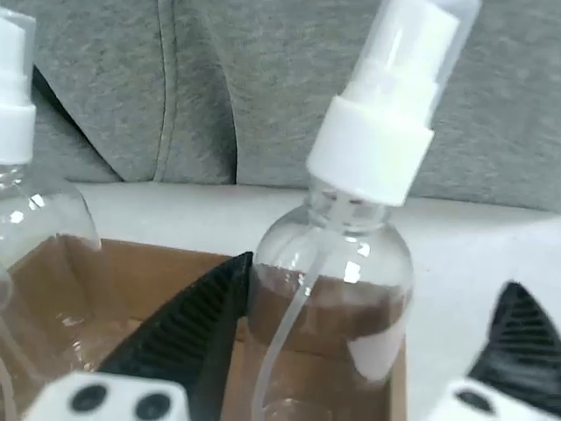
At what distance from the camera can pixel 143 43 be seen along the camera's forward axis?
22.6 centimetres

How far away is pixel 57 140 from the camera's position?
31.4 centimetres

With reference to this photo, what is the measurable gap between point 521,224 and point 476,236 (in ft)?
0.13

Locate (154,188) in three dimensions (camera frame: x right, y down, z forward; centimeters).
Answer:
(-11.9, -2.0, 35.0)

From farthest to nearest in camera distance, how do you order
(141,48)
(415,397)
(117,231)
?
(117,231)
(141,48)
(415,397)

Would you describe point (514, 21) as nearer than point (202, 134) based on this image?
Yes

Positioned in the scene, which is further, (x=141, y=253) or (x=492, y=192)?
(x=492, y=192)

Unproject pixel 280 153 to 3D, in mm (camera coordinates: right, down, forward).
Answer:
(-6, -40, 277)

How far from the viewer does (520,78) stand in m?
0.22

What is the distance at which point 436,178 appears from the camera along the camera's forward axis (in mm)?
276

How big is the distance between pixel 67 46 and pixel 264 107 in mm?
119

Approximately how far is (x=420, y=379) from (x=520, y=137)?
6.37 inches

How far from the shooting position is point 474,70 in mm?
224

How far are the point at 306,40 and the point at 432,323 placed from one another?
0.546 ft

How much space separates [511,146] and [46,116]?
12.88 inches

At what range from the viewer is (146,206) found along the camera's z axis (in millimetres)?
329

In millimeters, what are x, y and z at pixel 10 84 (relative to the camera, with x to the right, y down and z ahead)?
(-81, -37, 114)

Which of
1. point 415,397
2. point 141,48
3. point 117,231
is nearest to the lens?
point 415,397

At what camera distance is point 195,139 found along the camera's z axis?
290 millimetres

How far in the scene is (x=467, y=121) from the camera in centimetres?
24.4

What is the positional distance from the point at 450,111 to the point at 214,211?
18.8cm

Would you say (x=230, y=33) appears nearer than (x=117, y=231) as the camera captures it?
Yes

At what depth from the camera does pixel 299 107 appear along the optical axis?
0.25 m
